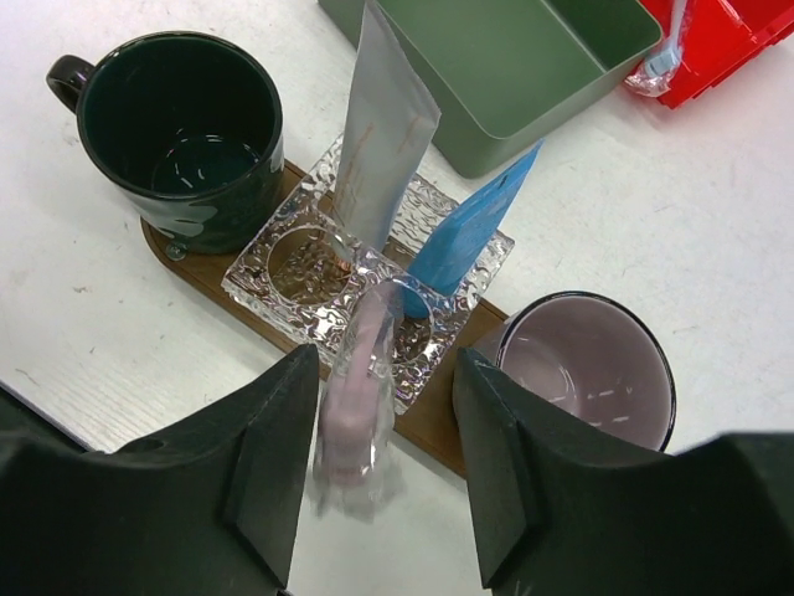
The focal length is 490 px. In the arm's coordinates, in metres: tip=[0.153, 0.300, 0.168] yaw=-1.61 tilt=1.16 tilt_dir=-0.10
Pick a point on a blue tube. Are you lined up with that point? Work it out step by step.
Blue tube: pixel (465, 230)
Where the gripper would land if lowered straight down: (347, 400)
Error right in the picture: about 0.030 m
Error up in the picture: about 0.048 m
Picture right, in the arm's axes = (cos(yaw), sin(yaw)) = (cos(-1.61), sin(-1.61)) = (-0.039, -0.999)
Picture up, in the arm's axes = (-sin(yaw), cos(yaw)) = (0.999, -0.039)
Move = error right * picture right + error up * picture up = 0.030 * (-0.039, -0.999) + 0.048 * (0.999, -0.039) = (0.047, -0.032) m
Target = tip + move = (0.153, 0.300) + (0.047, -0.032) = (0.200, 0.268) m
Distance to move = sqrt(0.047^2 + (-0.032)^2) = 0.057 m
Lined up (within 0.02 m)? 0.057 >= 0.02, so no
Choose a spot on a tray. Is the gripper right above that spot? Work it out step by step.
Tray: pixel (437, 428)
Where the gripper would land if lowered straight down: (347, 400)
Error right in the picture: about 0.053 m
Error up in the picture: about -0.017 m
Picture right, in the arm's axes = (cos(yaw), sin(yaw)) = (cos(-1.61), sin(-1.61)) = (-0.039, -0.999)
Picture up, in the arm's axes = (-sin(yaw), cos(yaw)) = (0.999, -0.039)
Move = error right * picture right + error up * picture up = 0.053 * (-0.039, -0.999) + (-0.017) * (0.999, -0.039) = (-0.019, -0.052) m
Target = tip + move = (0.153, 0.300) + (-0.019, -0.052) = (0.134, 0.248) m
Distance to move = sqrt((-0.019)^2 + (-0.052)^2) = 0.055 m
Lined up (within 0.02 m)? 0.055 >= 0.02, so no
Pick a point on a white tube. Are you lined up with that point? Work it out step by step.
White tube: pixel (377, 137)
Where the gripper would land if lowered straight down: (347, 400)
Error right in the picture: about -0.003 m
Error up in the picture: about 0.080 m
Picture right, in the arm's axes = (cos(yaw), sin(yaw)) = (cos(-1.61), sin(-1.61)) = (-0.039, -0.999)
Picture up, in the arm's axes = (-sin(yaw), cos(yaw)) = (0.999, -0.039)
Move = error right * picture right + error up * picture up = -0.003 * (-0.039, -0.999) + 0.080 * (0.999, -0.039) = (0.080, 0.000) m
Target = tip + move = (0.153, 0.300) + (0.080, 0.000) = (0.233, 0.300) m
Distance to move = sqrt(0.080^2 + 0.000^2) = 0.080 m
Lined up (within 0.02 m)? 0.080 >= 0.02, so no
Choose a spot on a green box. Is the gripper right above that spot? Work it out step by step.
Green box: pixel (521, 62)
Where the gripper would land if lowered straight down: (347, 400)
Error right in the picture: about 0.135 m
Error up in the picture: about 0.278 m
Picture right, in the arm's axes = (cos(yaw), sin(yaw)) = (cos(-1.61), sin(-1.61)) = (-0.039, -0.999)
Picture up, in the arm's axes = (-sin(yaw), cos(yaw)) = (0.999, -0.039)
Move = error right * picture right + error up * picture up = 0.135 * (-0.039, -0.999) + 0.278 * (0.999, -0.039) = (0.272, -0.146) m
Target = tip + move = (0.153, 0.300) + (0.272, -0.146) = (0.425, 0.154) m
Distance to move = sqrt(0.272^2 + (-0.146)^2) = 0.309 m
Lined up (within 0.02 m)? 0.309 >= 0.02, so no
